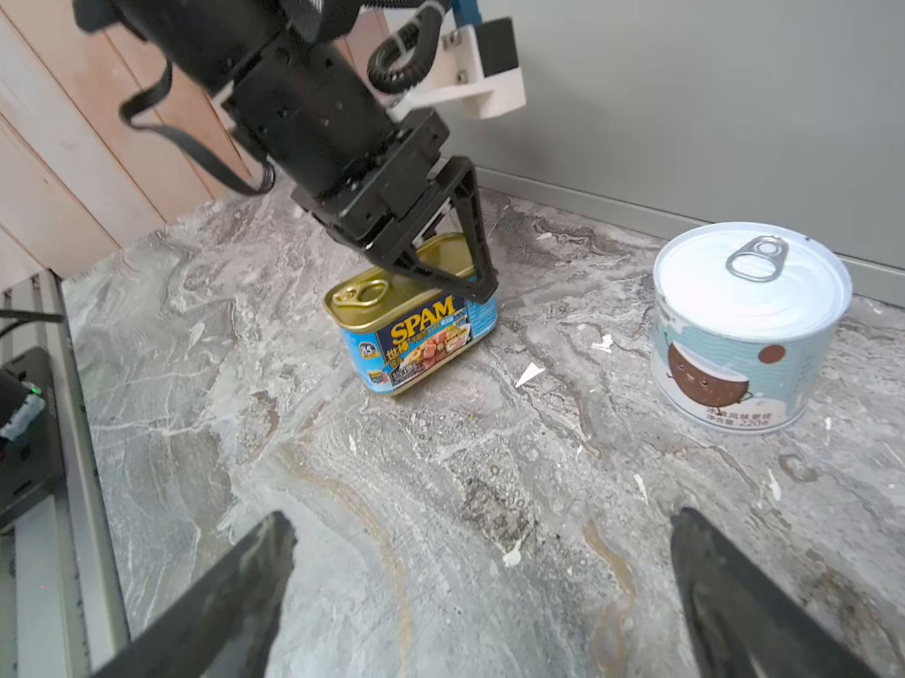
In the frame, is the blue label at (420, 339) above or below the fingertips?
above
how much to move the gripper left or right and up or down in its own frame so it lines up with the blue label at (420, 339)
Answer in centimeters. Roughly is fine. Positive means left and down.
(3, 5)
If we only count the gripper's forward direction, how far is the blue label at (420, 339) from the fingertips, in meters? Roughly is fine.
0.14
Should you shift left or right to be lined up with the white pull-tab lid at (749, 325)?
right
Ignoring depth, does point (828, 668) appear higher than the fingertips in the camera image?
no
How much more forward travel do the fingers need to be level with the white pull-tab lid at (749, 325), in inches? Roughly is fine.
3
